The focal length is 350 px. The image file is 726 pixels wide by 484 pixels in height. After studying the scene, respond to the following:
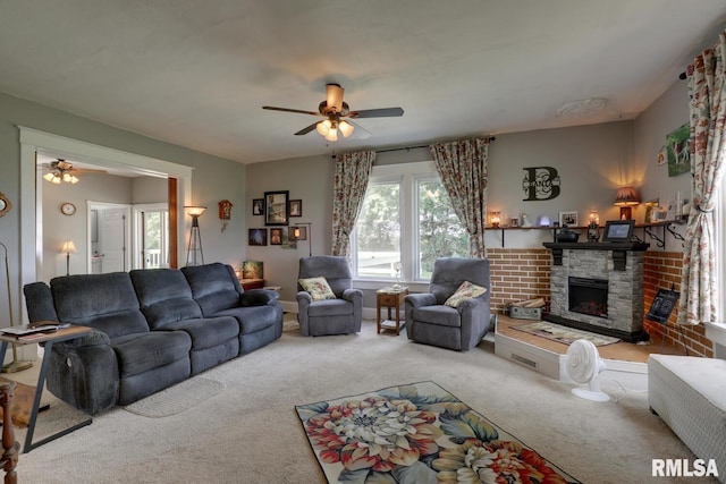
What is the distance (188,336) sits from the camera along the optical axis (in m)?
3.29

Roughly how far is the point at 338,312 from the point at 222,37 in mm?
3302

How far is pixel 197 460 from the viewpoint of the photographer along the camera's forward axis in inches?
81.6

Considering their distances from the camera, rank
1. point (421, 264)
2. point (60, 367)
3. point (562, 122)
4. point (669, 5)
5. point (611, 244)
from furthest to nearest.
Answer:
point (421, 264)
point (562, 122)
point (611, 244)
point (60, 367)
point (669, 5)

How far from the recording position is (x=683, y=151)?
126 inches

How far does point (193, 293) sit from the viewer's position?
416cm

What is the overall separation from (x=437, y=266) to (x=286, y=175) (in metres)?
3.19

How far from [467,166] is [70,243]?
714cm

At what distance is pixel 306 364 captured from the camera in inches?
144

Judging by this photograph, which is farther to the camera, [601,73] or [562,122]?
[562,122]

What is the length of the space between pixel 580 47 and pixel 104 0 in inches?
129

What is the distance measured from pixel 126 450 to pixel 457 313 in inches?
125

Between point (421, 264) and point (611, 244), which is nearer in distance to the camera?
point (611, 244)

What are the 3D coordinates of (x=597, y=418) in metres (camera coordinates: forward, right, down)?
(2.50, 1.66, 1.25)

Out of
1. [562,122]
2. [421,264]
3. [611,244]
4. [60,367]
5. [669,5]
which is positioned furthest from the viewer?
[421,264]

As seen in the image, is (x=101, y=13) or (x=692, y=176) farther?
(x=692, y=176)

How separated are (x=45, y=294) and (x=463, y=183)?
4718mm

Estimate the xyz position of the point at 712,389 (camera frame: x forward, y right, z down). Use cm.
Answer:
(197, 195, 82)

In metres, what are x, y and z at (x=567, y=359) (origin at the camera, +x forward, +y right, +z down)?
(3.08, 1.79, 1.03)

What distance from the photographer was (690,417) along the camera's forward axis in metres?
2.04

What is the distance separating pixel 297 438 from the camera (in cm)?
230

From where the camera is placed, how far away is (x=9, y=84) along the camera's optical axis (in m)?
3.31

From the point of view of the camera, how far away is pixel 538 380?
10.5ft
